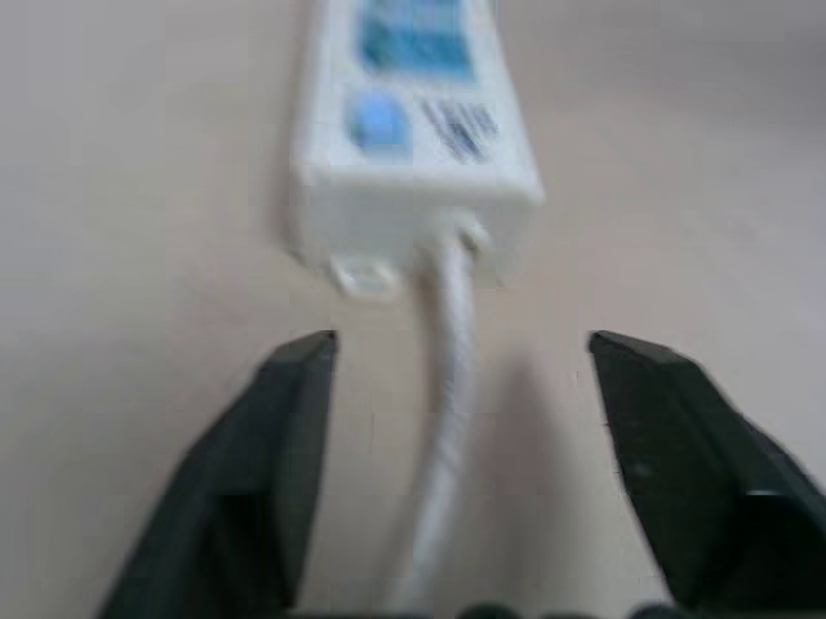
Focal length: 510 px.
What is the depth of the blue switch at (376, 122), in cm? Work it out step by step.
Physical size ~ 1.5 cm
Edge pixels: (349, 122), (407, 122)
Size in pixels = 407 - 349 = 58 px
Depth = focal length * physical size / size in pixels = 510 * 1.5 / 58 = 13.2 cm
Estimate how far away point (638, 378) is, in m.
0.084
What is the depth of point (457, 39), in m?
0.160
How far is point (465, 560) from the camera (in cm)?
10.1
